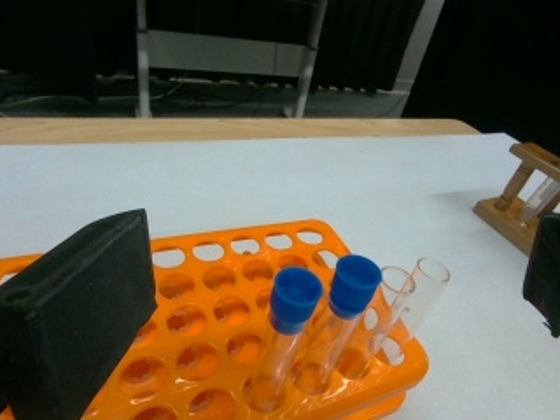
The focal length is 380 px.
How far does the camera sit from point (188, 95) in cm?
205.1

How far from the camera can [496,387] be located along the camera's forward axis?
237 mm

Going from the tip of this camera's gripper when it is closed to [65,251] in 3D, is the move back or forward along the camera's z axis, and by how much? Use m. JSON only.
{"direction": "back", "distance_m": 0.043}

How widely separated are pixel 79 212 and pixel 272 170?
0.601ft

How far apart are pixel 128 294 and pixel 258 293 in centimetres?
13.6

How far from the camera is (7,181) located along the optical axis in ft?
1.04

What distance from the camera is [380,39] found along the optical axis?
2.40m

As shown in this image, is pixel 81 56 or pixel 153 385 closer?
pixel 153 385

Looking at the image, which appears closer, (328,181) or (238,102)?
(328,181)

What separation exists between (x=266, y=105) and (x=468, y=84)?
1.08 metres

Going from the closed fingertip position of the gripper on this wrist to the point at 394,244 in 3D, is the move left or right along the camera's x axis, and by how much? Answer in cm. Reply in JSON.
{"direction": "right", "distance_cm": 8.8}

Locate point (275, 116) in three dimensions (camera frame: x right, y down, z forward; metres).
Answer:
(-0.020, -0.493, 2.010)

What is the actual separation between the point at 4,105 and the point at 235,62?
97.6 centimetres

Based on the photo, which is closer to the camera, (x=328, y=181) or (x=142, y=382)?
(x=142, y=382)

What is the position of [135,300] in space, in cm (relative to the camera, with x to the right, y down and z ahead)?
(-3.0, 1.9, 8.1)

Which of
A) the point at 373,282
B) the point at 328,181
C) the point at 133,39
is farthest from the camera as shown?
the point at 133,39

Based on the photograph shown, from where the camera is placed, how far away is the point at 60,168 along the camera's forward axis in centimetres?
34.1

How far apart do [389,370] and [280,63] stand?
184.3cm

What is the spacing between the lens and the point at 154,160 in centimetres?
37.9

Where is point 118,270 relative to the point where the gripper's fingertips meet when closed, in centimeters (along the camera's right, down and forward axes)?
(-4.8, 0.4, -3.8)

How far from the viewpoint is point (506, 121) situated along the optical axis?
1.20 metres

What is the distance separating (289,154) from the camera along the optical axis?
438 mm

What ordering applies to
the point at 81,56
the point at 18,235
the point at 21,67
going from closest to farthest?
the point at 18,235, the point at 81,56, the point at 21,67

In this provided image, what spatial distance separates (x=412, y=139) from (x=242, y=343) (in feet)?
1.46

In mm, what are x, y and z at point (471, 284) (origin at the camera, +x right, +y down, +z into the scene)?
(164, 63, 313)

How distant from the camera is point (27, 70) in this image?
164.9 centimetres

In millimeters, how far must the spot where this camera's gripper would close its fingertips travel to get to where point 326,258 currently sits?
199
